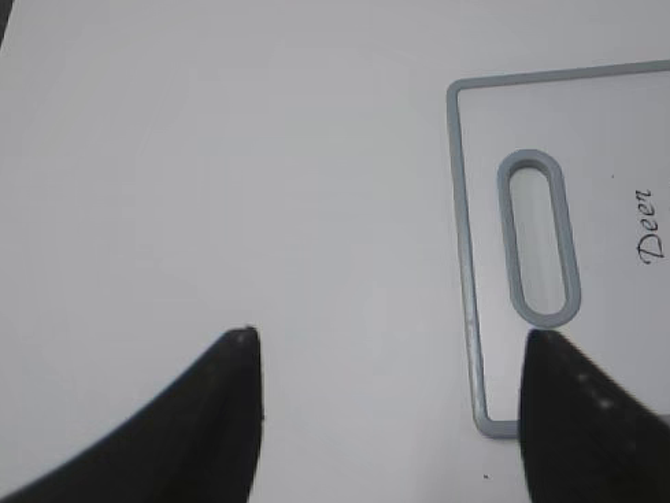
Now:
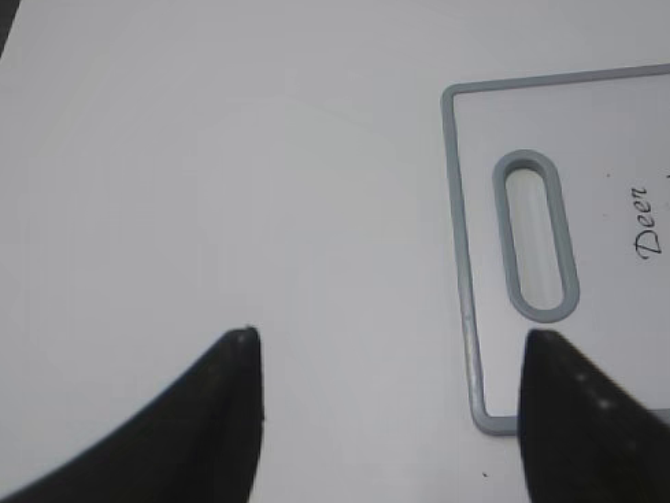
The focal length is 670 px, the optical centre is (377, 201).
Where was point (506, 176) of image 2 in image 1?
[510, 175]
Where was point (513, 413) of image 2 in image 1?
[514, 416]
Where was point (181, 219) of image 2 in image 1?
[186, 218]
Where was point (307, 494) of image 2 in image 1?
[313, 492]
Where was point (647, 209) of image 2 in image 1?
[651, 212]
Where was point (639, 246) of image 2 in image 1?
[641, 250]
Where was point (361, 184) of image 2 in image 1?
[364, 182]
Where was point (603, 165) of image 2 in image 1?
[608, 165]
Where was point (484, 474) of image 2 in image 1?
[485, 477]
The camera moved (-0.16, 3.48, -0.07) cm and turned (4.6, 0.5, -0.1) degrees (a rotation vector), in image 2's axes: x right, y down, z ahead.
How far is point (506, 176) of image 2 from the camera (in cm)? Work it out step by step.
Same point in image 1: (510, 175)
Lens distortion: small
Without the rotation = (510, 175) rotated by (-4.6, -0.5, 0.1) degrees = (504, 229)
Parallax in y = 229 − 176 = 53 px
Pixels from centre = 229 − 201 = 28 px
Depth = (focal length × move down − pixels from centre × move ahead) / parallax = (670 × 3.48 − 28 × (-0.07)) / 53 = (2331.6 − (-1.96)) / 53 = 2333.56 / 53 = 44.0 cm
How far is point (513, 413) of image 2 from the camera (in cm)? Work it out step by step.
Same point in image 1: (514, 416)
Lens distortion: small
Without the rotation = (514, 416) rotated by (-4.6, -0.5, 0.1) degrees = (511, 477)
Parallax in y = 477 − 413 = 64 px
Pixels from centre = 477 − 201 = 276 px
Depth = (focal length × move down − pixels from centre × move ahead) / parallax = (670 × 3.48 − 276 × (-0.07)) / 64 = (2331.6 − (-19.32)) / 64 = 2350.92 / 64 = 36.7 cm
